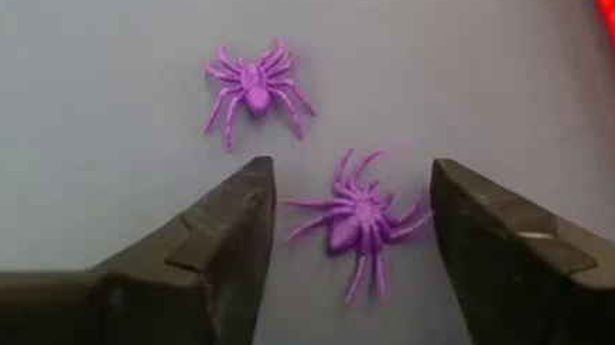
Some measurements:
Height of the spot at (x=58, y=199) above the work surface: 0 mm
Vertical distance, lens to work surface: 107 mm
